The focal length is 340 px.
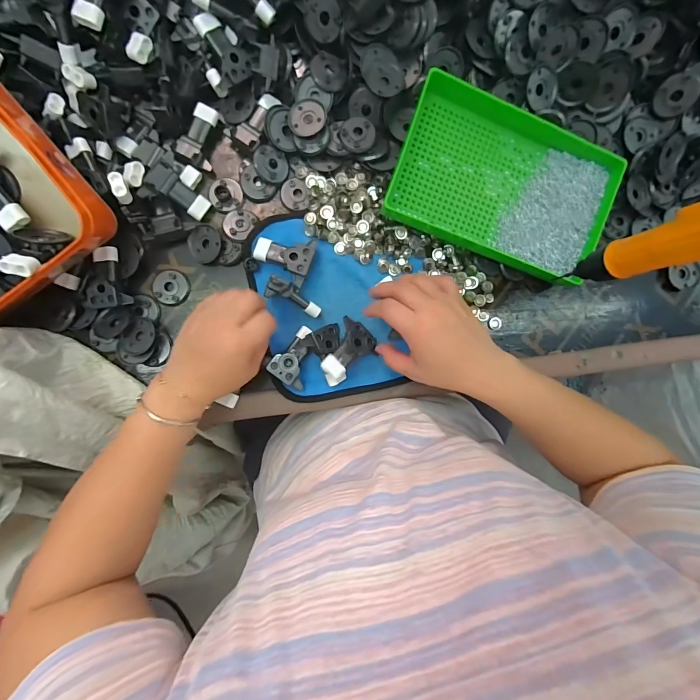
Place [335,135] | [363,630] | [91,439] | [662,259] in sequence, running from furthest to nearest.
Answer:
[335,135] > [91,439] > [662,259] > [363,630]

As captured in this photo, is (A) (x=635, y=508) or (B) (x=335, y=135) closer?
(A) (x=635, y=508)

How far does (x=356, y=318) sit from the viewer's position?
403mm

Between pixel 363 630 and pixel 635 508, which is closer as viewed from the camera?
pixel 363 630

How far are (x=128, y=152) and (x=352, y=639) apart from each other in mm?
491

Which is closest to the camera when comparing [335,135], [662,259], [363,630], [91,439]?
[363,630]

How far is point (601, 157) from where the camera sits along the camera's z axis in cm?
38.6

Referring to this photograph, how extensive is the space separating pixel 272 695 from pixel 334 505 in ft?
0.374

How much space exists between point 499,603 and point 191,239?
43.1cm

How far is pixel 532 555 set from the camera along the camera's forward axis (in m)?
0.223

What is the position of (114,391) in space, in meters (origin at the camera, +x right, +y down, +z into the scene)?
(-0.260, 0.046, 0.380)

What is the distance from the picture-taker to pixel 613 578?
0.667 feet

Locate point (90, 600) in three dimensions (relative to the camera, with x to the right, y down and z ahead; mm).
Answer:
(-205, 198, 272)

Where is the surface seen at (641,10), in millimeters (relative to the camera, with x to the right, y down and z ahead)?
(304, -354, 360)

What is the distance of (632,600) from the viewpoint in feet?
0.633

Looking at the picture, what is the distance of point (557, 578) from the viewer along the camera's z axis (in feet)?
0.686

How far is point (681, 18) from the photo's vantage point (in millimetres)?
358

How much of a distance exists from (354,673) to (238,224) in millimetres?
400

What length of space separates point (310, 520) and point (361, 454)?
9.6 cm

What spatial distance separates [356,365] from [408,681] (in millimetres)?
275

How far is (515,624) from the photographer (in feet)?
0.631

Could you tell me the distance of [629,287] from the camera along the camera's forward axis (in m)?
0.428

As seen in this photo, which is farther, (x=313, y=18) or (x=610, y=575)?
(x=313, y=18)
